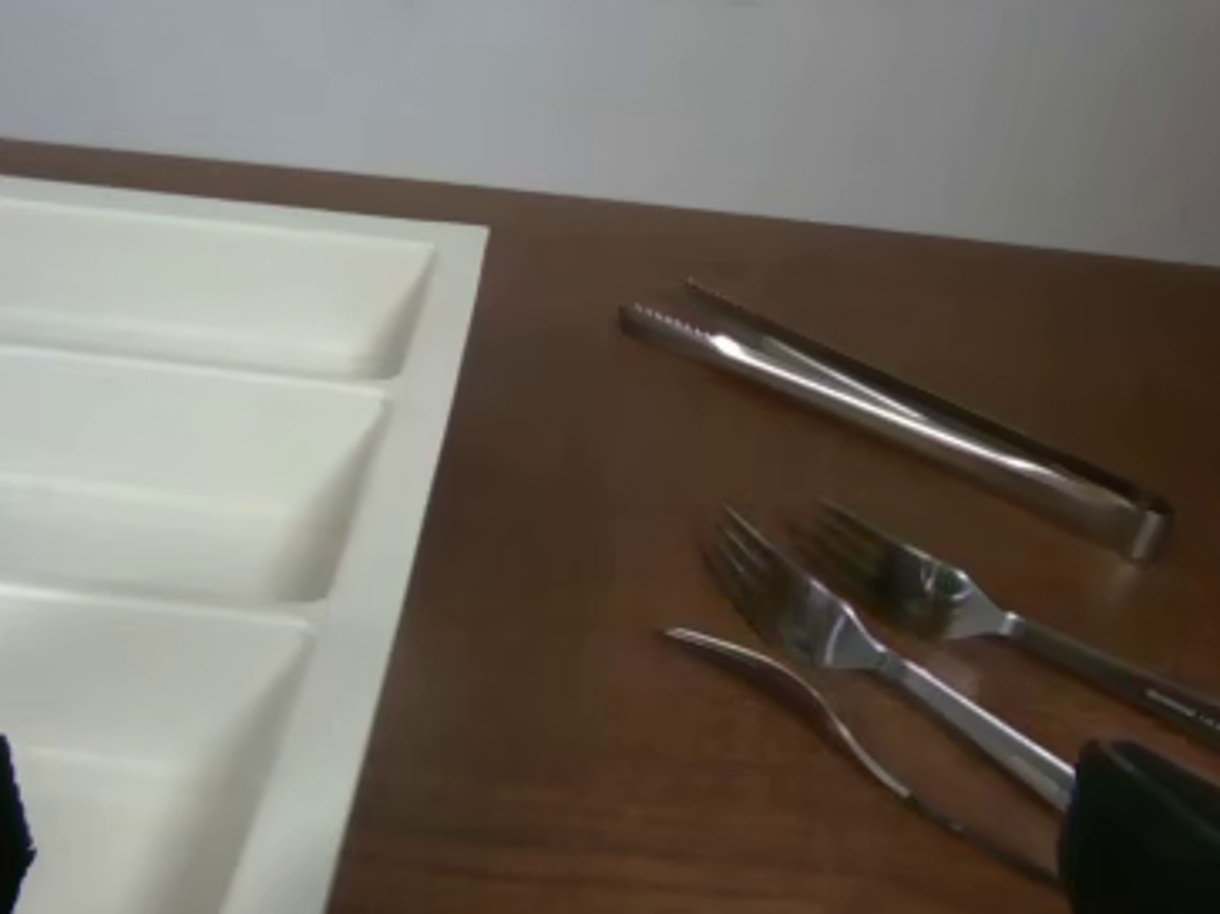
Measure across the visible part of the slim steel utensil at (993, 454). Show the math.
Actual size: about 20.3 cm
Edge pixels: (689, 319), (1168, 533)
Size in the image = sqrt((1168 - 689)^2 + (533 - 319)^2) = 525 px
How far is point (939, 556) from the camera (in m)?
0.373
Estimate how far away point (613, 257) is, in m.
0.552
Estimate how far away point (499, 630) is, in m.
0.327
